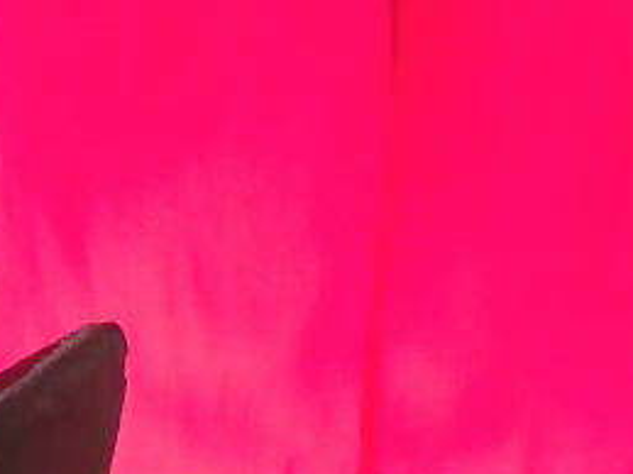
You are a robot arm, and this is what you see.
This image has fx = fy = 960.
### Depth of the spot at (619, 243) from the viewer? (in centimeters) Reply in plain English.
The distance between the lens and the spot at (619, 243) is 22.1 centimeters.

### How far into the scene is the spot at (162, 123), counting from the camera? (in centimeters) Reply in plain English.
Seen from the camera, the spot at (162, 123) lies at a depth of 23.0 centimeters.

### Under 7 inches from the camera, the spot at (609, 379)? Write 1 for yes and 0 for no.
0

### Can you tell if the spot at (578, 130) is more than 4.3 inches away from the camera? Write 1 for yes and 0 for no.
1

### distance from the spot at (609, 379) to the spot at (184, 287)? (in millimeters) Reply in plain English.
Between the spot at (609, 379) and the spot at (184, 287), the distance is 108 millimeters.

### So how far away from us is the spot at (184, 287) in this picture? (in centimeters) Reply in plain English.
The depth of the spot at (184, 287) is 24.1 centimeters.

